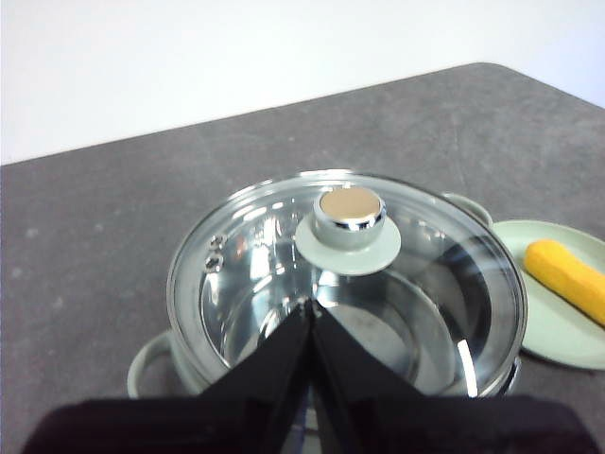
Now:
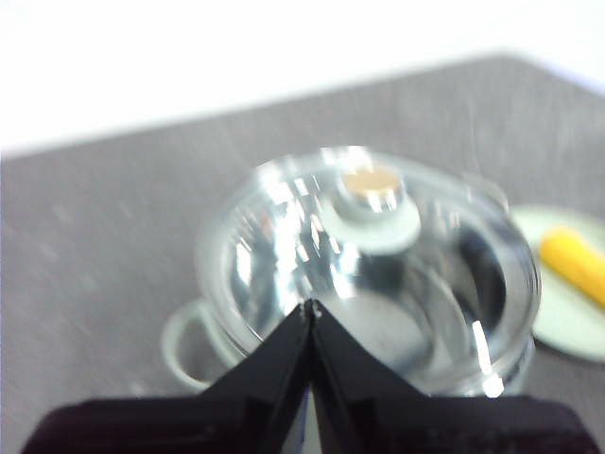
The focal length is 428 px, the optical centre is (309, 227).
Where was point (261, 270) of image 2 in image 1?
[234, 292]
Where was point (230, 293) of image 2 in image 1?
[200, 316]
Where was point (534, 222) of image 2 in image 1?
[519, 235]
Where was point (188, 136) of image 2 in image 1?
[167, 148]
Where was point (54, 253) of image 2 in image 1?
[22, 272]
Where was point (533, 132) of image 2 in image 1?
[516, 143]
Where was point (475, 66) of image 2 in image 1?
[458, 77]
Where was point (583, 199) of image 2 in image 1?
[568, 210]
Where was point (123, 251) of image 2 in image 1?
[95, 268]
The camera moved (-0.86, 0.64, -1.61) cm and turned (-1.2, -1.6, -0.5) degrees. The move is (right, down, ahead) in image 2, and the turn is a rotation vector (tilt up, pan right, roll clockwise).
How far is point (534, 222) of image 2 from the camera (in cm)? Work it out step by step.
In image 1: (519, 235)
Lens distortion: small
With the camera's turn undone = (519, 235) rotated by (1.2, 1.6, 0.5) degrees = (534, 228)
Disparity in y = 228 - 222 = 6 px, too small to triangulate
Depth by eye ~ 52.3 cm
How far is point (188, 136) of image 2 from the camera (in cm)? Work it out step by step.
In image 1: (167, 148)
Lens distortion: small
With the camera's turn undone = (167, 148) rotated by (1.2, 1.6, 0.5) degrees = (180, 138)
Disparity in x = 180 - 188 = -8 px, too small to triangulate
Depth by eye ~ 72.8 cm
